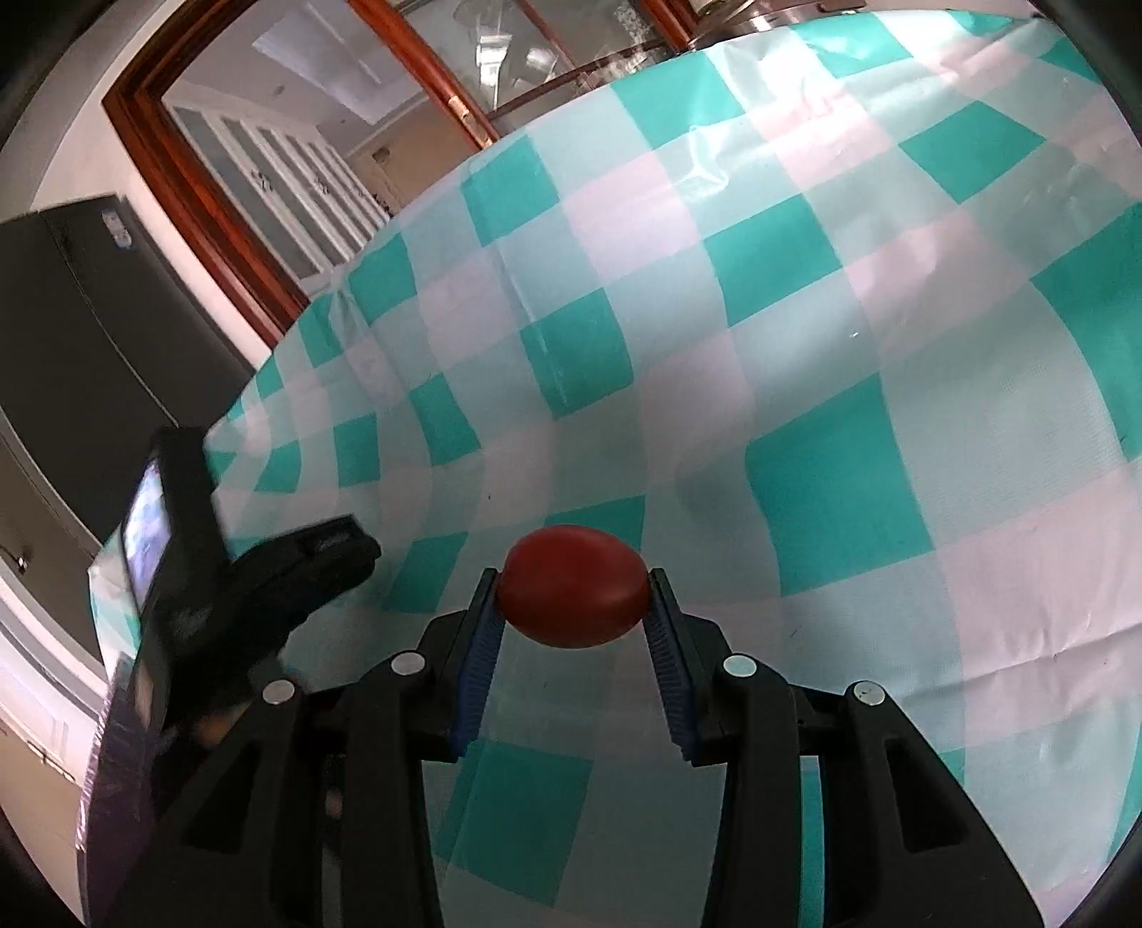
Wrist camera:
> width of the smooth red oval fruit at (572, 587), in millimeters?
About 39 mm.
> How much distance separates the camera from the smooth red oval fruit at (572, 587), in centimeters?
About 10.5 cm.
